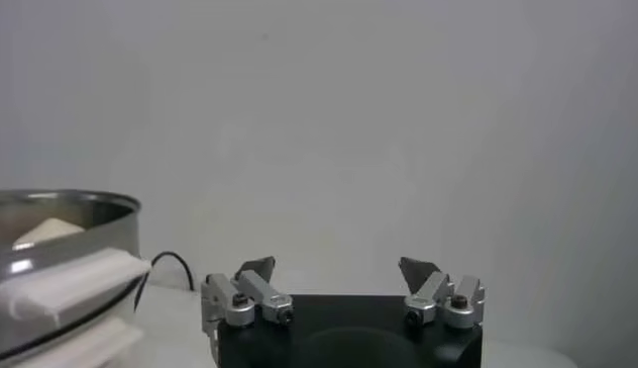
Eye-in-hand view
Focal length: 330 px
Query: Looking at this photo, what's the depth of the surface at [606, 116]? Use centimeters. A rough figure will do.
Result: 41 cm.
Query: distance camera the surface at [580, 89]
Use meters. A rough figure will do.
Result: 0.41 m.
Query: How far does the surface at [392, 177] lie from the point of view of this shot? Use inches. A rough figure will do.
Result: 20 in.
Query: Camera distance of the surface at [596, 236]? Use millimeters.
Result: 434 mm.
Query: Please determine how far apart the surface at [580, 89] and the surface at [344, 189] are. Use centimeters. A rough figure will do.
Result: 34 cm.
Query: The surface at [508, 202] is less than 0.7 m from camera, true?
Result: Yes.
